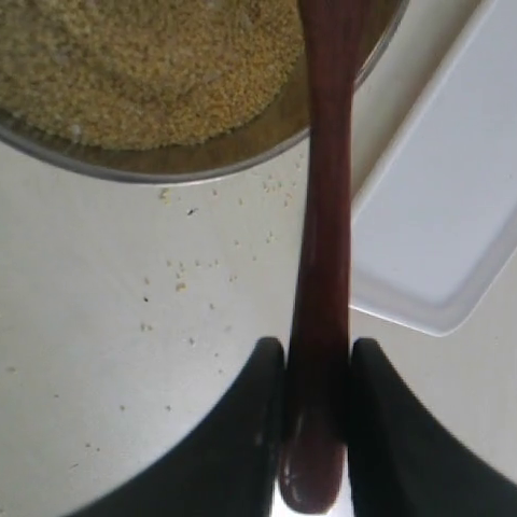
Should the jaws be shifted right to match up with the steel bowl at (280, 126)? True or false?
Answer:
False.
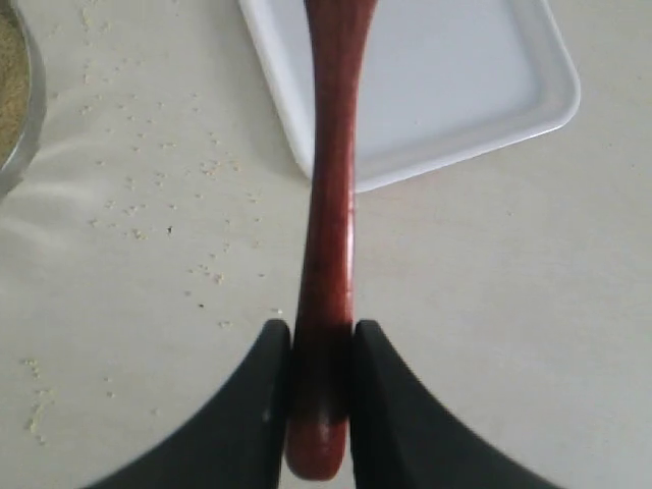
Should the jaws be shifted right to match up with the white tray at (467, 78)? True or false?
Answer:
True.
